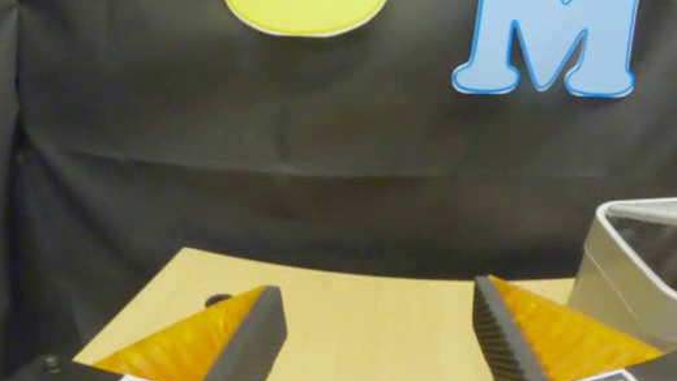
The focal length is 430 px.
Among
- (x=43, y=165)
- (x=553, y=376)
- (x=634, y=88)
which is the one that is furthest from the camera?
(x=43, y=165)

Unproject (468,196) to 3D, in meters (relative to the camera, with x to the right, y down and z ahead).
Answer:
(0.250, 0.019, 0.782)

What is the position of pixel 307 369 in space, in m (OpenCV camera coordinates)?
(-0.049, 0.297, 0.551)

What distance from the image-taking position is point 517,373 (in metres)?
0.094

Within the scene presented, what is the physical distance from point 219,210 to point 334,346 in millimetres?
393

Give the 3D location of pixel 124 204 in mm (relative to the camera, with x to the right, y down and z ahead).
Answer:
(-473, 57, 844)

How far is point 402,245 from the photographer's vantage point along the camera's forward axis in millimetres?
833

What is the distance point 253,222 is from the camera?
835mm

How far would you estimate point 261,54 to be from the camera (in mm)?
715

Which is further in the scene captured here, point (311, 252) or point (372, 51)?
point (311, 252)

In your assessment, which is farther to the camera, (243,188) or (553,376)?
(243,188)

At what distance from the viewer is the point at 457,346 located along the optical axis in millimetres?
591

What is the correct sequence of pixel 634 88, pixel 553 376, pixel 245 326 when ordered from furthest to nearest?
pixel 634 88 > pixel 245 326 > pixel 553 376

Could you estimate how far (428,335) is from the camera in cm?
61.8

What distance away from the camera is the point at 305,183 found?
0.798m

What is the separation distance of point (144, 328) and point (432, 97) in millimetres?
671

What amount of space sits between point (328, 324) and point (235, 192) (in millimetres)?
344

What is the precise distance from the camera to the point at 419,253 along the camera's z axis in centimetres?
83.6

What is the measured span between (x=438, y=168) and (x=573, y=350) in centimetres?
69.1

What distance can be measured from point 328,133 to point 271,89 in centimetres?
14.0

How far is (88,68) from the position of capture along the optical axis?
738mm

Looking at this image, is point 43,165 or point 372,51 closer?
point 372,51

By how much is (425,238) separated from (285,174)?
1.024 ft
